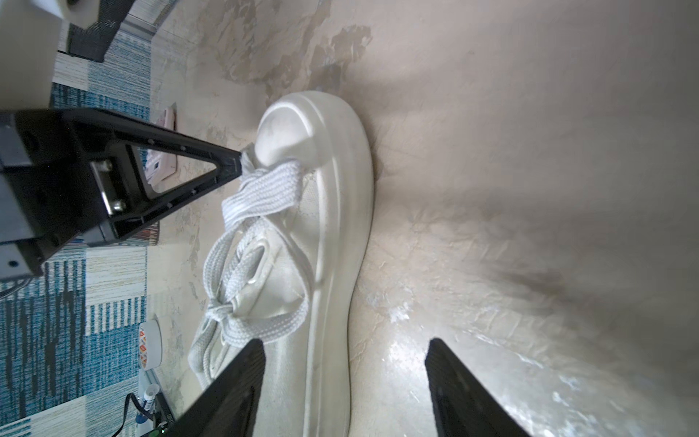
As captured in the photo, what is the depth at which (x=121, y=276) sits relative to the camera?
627 mm

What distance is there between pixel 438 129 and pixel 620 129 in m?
0.068

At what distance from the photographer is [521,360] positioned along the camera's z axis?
11.2 cm

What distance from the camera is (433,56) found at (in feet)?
0.447

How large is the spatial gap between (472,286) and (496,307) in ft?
0.042

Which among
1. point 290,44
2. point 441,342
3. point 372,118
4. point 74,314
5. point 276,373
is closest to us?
point 441,342

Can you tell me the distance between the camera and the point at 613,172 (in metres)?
0.092

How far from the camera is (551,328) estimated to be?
10.5 cm

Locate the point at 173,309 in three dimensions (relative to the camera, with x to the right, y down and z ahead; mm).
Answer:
(-323, 165, 460)

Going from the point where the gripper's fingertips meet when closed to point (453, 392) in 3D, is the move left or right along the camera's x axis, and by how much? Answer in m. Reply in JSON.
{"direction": "right", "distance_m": 0.033}

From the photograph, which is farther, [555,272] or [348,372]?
[348,372]

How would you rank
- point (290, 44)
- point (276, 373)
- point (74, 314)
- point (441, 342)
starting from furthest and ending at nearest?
point (74, 314) > point (290, 44) > point (276, 373) > point (441, 342)

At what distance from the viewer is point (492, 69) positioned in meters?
0.118

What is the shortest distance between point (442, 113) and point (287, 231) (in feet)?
0.340

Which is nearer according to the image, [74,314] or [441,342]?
[441,342]

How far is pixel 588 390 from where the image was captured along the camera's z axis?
0.320ft

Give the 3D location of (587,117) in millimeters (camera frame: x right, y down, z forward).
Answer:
(95, -36, 97)

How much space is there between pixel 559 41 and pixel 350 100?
11.3 cm

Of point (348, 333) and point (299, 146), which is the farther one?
point (348, 333)

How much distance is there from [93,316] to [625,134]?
0.915 meters

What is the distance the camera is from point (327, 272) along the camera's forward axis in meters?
0.141

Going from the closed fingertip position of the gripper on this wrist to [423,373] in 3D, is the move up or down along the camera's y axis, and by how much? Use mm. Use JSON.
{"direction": "down", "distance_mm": 35}

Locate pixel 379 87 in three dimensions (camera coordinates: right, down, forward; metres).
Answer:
(0.022, -0.078, 0.159)

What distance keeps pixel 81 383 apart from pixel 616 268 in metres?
0.967

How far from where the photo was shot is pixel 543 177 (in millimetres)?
106

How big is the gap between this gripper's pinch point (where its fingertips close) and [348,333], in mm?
89

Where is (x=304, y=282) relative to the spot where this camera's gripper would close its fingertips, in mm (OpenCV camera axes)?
(-21, -18, 35)
